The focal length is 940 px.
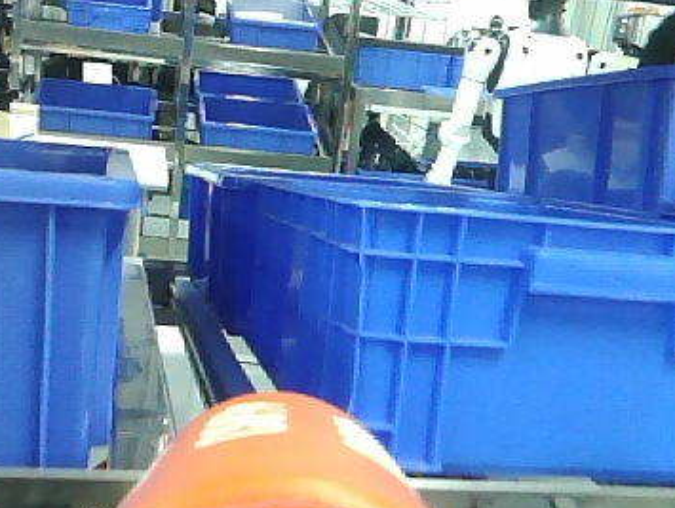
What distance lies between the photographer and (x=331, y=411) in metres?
0.136

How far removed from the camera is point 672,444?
60.6 centimetres

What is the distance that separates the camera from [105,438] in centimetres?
53.0

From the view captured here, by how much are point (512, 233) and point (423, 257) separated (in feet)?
0.180

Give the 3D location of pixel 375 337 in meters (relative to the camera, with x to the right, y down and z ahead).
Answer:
(0.022, 0.049, 0.546)

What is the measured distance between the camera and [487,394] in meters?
0.576

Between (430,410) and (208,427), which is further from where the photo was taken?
(430,410)

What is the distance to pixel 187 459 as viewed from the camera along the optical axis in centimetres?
10.3

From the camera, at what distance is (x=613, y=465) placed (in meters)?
0.605

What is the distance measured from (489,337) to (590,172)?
75.3 cm

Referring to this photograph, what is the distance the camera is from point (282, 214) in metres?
0.725

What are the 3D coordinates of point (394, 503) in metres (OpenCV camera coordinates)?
(0.005, 0.023, 0.085)

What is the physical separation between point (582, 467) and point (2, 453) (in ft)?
1.160

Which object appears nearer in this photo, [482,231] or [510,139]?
[482,231]

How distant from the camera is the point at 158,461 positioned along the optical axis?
0.119 meters

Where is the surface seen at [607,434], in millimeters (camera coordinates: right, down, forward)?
(167, 113, 598)

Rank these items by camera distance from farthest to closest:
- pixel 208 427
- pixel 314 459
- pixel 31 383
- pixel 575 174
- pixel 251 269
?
1. pixel 575 174
2. pixel 251 269
3. pixel 31 383
4. pixel 208 427
5. pixel 314 459

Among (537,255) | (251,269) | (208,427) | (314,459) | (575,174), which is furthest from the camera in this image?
(575,174)

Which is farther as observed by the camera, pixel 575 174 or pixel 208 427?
pixel 575 174

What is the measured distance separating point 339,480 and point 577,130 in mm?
1243

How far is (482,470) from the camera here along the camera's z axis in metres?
0.597

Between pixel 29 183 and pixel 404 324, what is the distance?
232 millimetres

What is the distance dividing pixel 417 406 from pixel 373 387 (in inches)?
1.19
